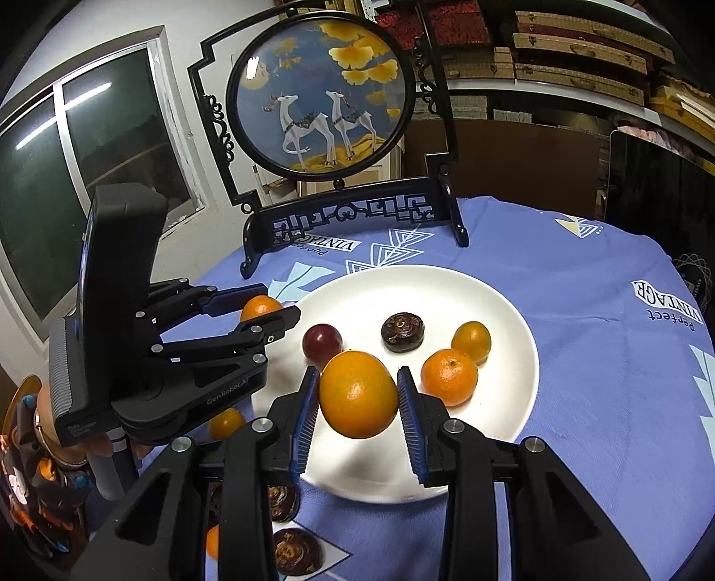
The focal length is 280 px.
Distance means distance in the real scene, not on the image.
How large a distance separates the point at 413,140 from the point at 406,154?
77 millimetres

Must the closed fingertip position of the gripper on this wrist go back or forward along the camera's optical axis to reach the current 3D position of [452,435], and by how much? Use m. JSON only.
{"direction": "back", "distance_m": 0.061}

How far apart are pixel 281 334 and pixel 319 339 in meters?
0.069

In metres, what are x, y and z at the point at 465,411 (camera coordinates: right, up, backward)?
(0.085, -0.087, -0.199)

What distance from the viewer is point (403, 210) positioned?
1.487ft

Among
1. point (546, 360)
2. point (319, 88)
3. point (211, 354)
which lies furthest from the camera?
point (319, 88)

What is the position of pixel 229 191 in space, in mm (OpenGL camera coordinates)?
(-238, 207, -434)

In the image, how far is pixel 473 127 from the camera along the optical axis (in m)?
0.844

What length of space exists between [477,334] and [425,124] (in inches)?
42.92

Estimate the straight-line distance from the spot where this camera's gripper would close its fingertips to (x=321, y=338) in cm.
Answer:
12.5

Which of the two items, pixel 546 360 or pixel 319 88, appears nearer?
pixel 546 360

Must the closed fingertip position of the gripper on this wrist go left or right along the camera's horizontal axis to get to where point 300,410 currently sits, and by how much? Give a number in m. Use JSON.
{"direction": "left", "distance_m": 0.020}

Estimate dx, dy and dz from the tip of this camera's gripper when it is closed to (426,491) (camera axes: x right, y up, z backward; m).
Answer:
(0.040, -0.079, -0.009)

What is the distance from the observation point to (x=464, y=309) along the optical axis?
0.278 metres

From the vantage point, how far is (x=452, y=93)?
828 millimetres

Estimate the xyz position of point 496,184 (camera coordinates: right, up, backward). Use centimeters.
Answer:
(54.7, 47.7, -92.6)

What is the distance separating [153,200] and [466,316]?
278mm

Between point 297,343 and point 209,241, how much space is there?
120.9cm

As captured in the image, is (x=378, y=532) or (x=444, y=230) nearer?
(x=378, y=532)

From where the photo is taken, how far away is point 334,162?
40.5 centimetres

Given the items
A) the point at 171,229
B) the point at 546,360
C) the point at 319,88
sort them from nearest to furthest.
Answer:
1. the point at 546,360
2. the point at 319,88
3. the point at 171,229

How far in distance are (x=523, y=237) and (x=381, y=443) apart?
15.04 inches

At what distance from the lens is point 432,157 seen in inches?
15.15

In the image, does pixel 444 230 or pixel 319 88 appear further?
pixel 444 230

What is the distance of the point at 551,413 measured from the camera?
17.7 cm

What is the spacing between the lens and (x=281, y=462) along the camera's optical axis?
62 millimetres

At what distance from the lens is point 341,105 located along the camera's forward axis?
13.41 inches
